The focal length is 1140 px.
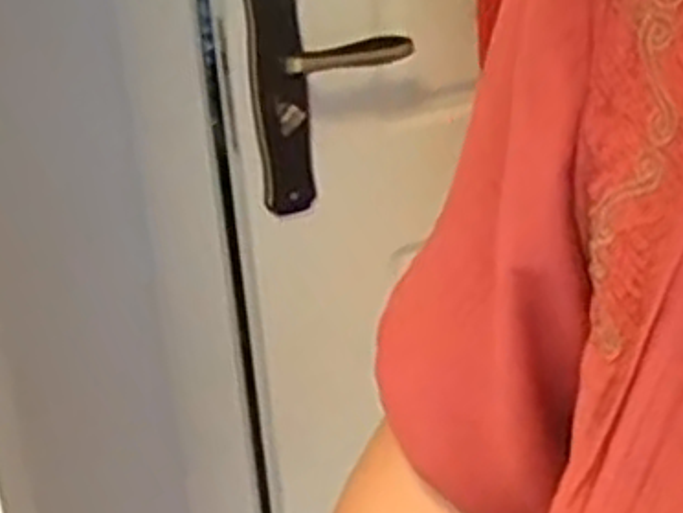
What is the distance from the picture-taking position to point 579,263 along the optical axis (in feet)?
1.008

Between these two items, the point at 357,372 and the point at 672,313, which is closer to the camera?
the point at 672,313

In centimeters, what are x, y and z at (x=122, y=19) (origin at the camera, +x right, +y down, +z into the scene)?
(-23.2, -25.1, 120.0)

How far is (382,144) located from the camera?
106.2 cm

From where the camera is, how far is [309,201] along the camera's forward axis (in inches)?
41.27

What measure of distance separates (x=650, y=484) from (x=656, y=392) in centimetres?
2.2

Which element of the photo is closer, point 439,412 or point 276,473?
point 439,412

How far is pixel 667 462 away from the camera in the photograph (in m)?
0.265

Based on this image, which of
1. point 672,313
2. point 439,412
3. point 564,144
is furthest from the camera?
point 439,412

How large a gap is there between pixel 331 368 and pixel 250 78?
30.0cm

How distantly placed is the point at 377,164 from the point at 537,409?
734mm

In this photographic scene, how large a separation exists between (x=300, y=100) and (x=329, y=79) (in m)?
0.031

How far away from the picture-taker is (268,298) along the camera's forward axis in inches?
42.11

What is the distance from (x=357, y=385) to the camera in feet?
3.735

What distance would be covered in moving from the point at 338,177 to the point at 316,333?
15.8cm

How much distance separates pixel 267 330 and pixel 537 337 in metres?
0.769

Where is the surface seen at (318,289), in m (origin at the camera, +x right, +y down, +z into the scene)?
(-0.022, 0.031, 1.090)

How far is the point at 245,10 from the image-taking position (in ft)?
3.224

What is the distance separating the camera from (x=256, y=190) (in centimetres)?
103.7

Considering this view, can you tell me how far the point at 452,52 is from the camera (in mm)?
1062

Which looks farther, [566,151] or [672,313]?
[566,151]

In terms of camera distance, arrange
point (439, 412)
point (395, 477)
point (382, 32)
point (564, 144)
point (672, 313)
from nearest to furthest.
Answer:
1. point (672, 313)
2. point (564, 144)
3. point (439, 412)
4. point (395, 477)
5. point (382, 32)

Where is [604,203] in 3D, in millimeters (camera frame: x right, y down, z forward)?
(66, -13, 284)
